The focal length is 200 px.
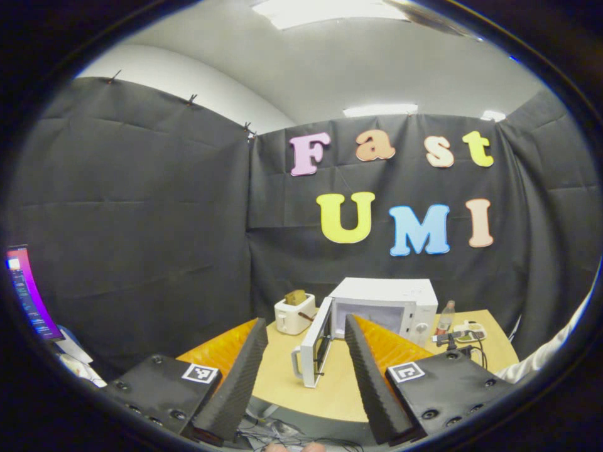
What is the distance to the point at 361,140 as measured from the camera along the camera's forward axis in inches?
46.01

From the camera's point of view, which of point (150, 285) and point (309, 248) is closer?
point (150, 285)

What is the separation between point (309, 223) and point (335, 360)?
88.3cm

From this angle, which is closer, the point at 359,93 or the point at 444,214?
the point at 444,214

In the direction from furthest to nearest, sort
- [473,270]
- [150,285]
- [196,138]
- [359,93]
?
[359,93]
[196,138]
[473,270]
[150,285]

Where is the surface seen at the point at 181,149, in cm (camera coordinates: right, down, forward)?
(-70.0, -51.2, 93.6)

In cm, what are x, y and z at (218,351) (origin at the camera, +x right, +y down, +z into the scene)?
(-4.8, 8.0, 8.6)

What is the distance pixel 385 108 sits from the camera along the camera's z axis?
2.384 meters

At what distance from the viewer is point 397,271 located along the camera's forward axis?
104.7cm

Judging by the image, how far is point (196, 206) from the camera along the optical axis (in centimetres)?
101.8

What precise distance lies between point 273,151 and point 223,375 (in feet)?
5.014

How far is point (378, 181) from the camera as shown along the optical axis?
112.6 cm

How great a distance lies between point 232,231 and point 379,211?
0.913 m

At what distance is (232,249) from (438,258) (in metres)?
1.254

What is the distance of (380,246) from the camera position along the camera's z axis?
1095 mm

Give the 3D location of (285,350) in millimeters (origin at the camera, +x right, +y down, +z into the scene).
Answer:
(-71, 595, 692)

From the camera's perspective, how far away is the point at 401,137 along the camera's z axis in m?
1.077

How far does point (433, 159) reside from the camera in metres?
0.998

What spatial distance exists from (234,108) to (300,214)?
186.0 centimetres

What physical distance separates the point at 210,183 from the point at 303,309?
38.17 inches

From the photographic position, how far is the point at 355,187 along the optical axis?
1171mm

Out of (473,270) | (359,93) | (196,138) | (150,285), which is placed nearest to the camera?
(150,285)

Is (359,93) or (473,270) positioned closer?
(473,270)
